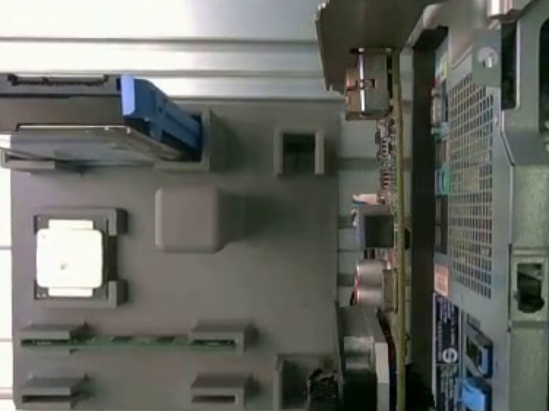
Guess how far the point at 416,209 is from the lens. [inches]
14.7

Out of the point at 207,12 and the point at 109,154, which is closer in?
point at 109,154

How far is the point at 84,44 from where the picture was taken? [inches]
16.2

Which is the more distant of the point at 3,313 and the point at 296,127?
point at 3,313

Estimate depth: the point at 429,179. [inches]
14.6

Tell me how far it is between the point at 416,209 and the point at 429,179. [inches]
0.9

